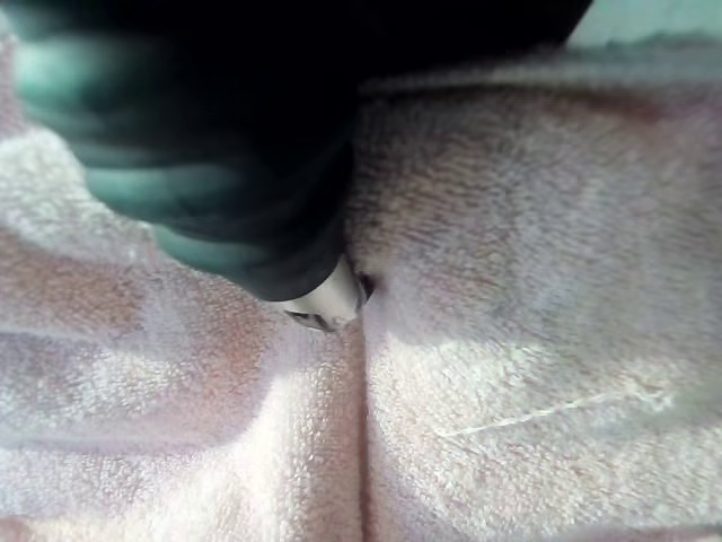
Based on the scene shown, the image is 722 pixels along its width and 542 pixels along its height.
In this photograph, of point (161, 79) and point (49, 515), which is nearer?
point (161, 79)

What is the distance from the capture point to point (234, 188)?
0.172 feet

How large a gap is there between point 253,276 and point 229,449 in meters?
0.072

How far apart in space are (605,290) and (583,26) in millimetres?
79

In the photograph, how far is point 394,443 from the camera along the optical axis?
0.327 feet

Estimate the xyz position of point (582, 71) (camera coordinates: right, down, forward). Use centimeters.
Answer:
(6.7, -6.1, 9.7)

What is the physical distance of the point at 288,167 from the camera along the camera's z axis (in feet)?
0.181

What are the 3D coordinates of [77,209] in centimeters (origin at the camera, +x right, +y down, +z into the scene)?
(-7.5, -2.0, 9.3)

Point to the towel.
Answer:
(509,338)

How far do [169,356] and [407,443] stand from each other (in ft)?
0.245

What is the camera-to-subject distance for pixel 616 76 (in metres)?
0.096

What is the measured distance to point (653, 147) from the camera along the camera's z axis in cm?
9.7

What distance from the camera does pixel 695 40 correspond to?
9.3 cm

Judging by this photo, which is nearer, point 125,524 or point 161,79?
point 161,79

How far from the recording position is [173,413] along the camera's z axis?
109 millimetres

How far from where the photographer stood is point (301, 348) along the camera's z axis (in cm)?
10.1

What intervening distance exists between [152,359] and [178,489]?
0.050 metres
